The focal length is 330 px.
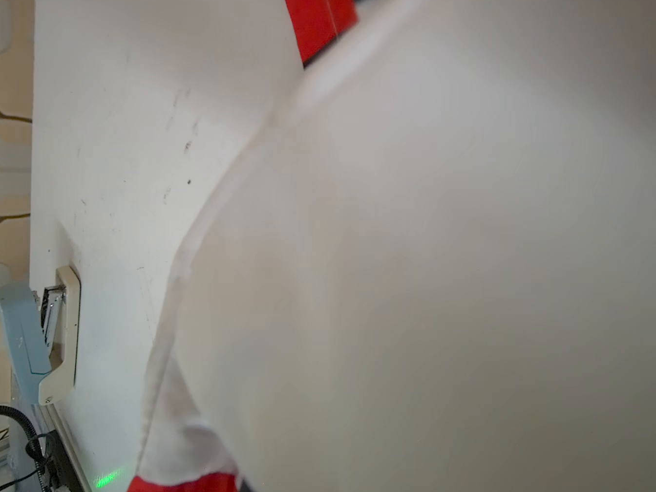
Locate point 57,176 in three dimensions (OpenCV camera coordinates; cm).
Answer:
(-28.1, -6.8, 30.4)

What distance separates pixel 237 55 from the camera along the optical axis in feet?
0.493

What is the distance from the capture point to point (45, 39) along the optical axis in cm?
27.8

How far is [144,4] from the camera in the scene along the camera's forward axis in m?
0.186

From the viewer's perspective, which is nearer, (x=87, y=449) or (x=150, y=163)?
(x=150, y=163)

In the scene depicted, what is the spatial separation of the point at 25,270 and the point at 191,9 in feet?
1.871

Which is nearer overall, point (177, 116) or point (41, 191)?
point (177, 116)

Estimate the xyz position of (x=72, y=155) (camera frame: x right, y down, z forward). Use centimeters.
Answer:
(-23.9, -7.9, 27.5)

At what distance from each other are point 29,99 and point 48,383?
345mm

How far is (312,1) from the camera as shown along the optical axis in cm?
11.6

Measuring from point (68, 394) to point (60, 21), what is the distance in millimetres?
406

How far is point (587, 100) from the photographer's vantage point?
0.087 metres

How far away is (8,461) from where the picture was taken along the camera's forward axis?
2.071ft

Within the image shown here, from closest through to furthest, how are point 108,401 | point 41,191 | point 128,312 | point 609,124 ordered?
1. point 609,124
2. point 128,312
3. point 108,401
4. point 41,191

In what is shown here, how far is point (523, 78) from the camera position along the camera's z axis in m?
0.089

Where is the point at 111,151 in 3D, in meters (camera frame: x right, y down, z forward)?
(-0.167, -0.068, 0.229)

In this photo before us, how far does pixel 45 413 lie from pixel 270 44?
59.5 cm

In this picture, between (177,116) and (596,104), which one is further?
(177,116)

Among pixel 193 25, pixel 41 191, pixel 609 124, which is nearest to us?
pixel 609 124

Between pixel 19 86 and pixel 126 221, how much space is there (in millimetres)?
342

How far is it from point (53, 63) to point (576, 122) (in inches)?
15.63

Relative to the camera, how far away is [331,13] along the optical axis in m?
0.111

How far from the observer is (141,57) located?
19.3cm
